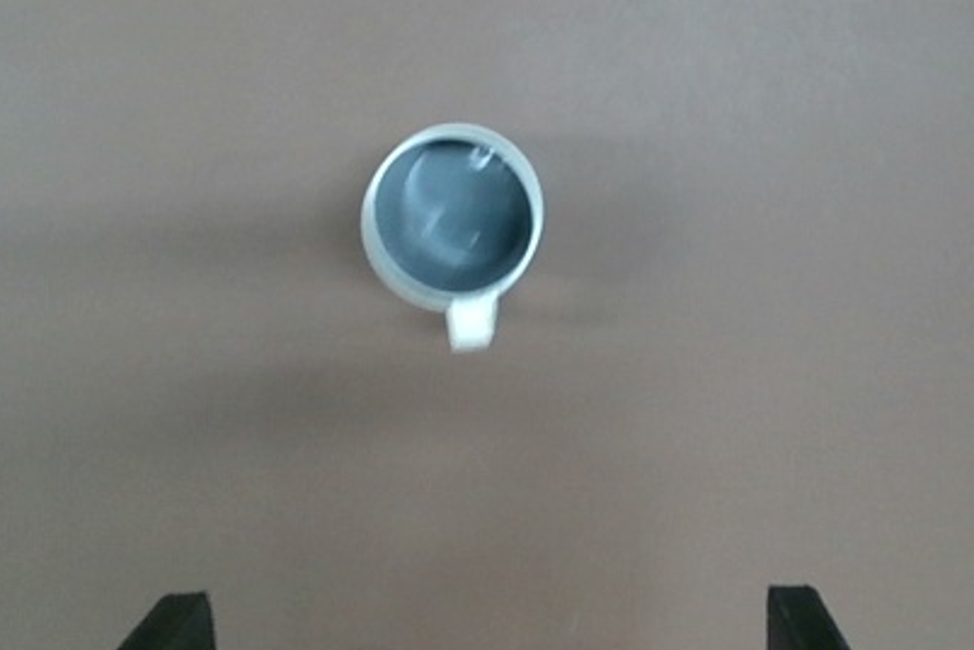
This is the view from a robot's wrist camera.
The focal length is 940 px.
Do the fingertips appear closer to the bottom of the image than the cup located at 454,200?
Yes.
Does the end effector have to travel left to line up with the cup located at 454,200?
Yes.
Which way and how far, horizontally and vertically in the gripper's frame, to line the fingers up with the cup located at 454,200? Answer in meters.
Move the gripper 0.039 meters left and 0.054 meters up.
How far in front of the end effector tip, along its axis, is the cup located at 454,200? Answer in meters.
0.350 meters in the pointing direction.
